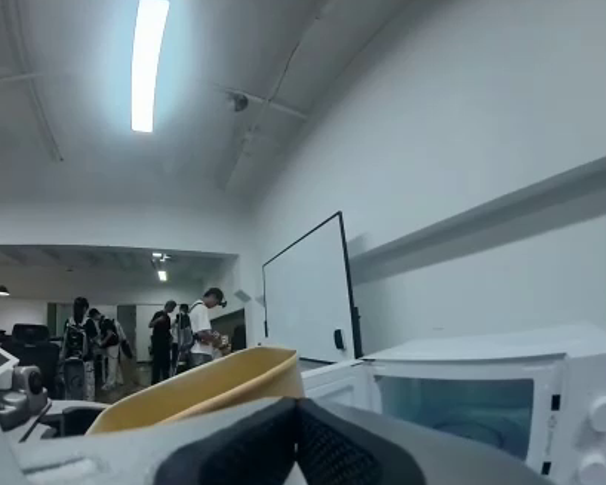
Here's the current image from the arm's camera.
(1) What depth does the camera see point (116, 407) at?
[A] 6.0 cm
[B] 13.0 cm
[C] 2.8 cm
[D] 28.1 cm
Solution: [B]
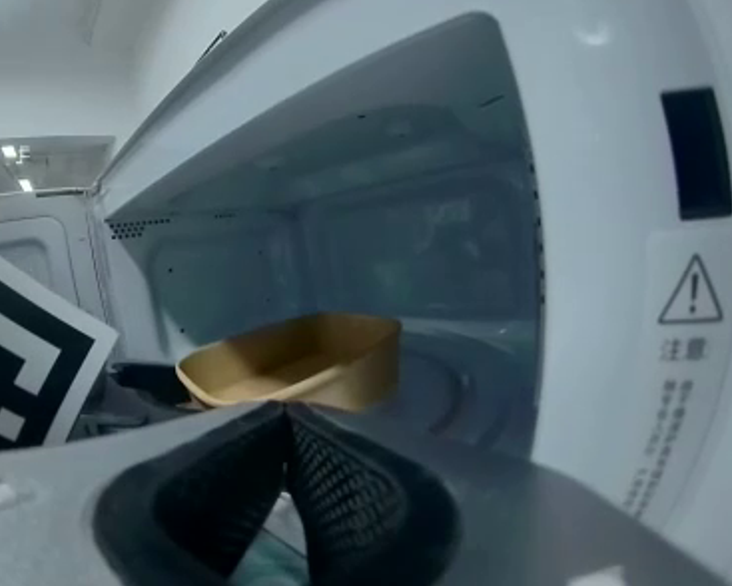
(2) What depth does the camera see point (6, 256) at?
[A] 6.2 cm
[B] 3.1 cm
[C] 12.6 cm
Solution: [C]
